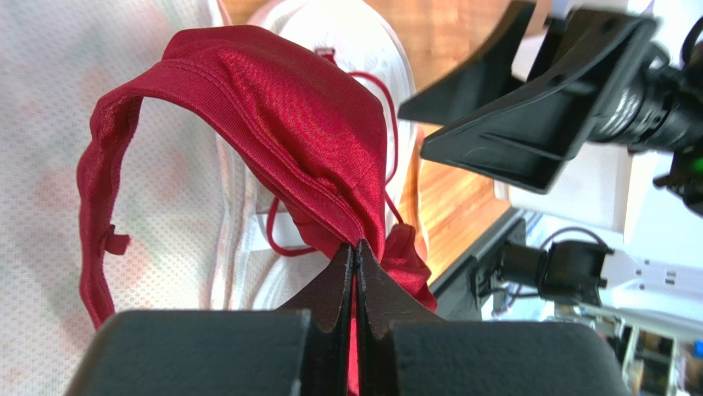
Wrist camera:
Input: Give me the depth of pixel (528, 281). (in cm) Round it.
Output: 53
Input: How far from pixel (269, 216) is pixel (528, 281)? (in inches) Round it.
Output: 18
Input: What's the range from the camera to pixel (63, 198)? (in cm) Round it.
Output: 16
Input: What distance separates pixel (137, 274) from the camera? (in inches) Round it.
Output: 7
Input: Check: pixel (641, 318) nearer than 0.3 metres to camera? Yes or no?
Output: No.
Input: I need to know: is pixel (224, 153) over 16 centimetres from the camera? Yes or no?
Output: Yes.
